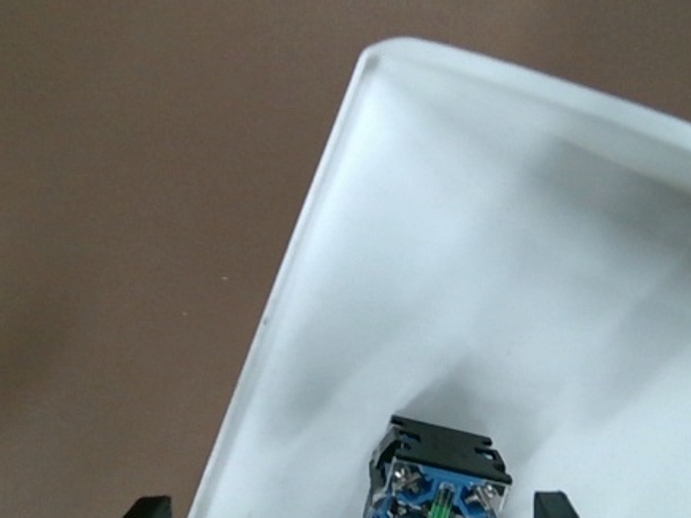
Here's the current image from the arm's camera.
Question: In this image, which is closer: pixel x=121, y=64 or pixel x=439, y=260?
Answer: pixel x=439, y=260

Question: Say how far pixel x=687, y=314 is from pixel x=22, y=81. (in millimetres) No need to be exact. Leave out the unit.
Answer: 378

Question: how far away is pixel x=73, y=285 from pixel x=664, y=485
(in millimetres) No need to be exact. Leave out the unit.
Answer: 356

Question: the depth at pixel x=687, y=314? (in millimetres) No need to be exact. Leave out the unit.
Answer: 179

Question: Is pixel x=664, y=485 more distant from the camera than 100 millimetres? Return a boolean.
Answer: True

Question: Find the distance between pixel x=73, y=285 and the camera. (in millimetres) No need to be exact. Leave out the unit.
Answer: 405

Question: Say the depth of pixel x=22, y=81. (in millimetres) No need to be exact. Leave out the unit.
Answer: 382

Question: Compute the depth of pixel x=189, y=417 in camera coordinates. (in millimetres) No need to be exact. Leave out the unit.
Answer: 420

